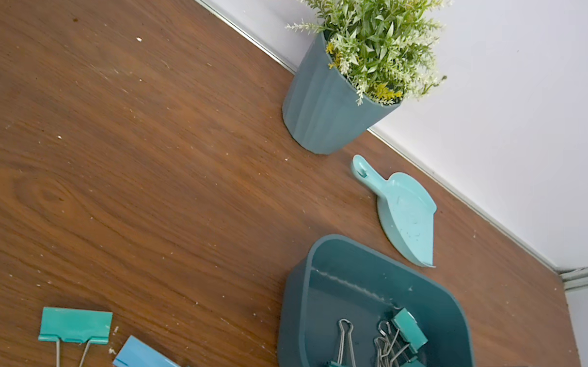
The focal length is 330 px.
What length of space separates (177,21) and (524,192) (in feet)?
2.306

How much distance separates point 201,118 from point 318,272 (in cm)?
23.7

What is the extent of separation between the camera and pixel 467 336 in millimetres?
413

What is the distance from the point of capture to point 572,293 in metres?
0.841

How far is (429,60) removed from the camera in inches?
16.63

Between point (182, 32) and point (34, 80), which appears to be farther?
point (182, 32)

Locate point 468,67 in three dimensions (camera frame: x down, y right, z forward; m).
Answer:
(-0.165, 0.266, 0.573)

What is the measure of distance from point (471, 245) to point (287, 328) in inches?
19.20

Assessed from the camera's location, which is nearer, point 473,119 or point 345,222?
point 345,222

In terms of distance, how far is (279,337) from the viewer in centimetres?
32.9

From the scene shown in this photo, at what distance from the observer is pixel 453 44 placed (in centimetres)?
55.6

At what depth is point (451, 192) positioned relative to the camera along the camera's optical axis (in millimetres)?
707

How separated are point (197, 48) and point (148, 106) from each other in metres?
0.134

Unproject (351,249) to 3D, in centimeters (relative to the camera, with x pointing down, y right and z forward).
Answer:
(7.6, 6.6, 39.4)

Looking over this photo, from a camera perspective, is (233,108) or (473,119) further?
(473,119)

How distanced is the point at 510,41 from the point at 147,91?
513 millimetres

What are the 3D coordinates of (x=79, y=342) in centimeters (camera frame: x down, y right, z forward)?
(12.2, -17.7, 23.6)

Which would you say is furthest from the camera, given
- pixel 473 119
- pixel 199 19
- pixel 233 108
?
pixel 473 119

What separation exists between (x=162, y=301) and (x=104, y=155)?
15.6 cm

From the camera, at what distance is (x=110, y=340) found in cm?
25.2

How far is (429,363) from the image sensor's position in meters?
0.428

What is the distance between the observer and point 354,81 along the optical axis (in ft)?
1.331

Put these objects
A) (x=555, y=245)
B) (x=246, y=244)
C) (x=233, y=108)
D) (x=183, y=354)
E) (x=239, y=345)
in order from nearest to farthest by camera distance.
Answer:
1. (x=183, y=354)
2. (x=239, y=345)
3. (x=246, y=244)
4. (x=233, y=108)
5. (x=555, y=245)
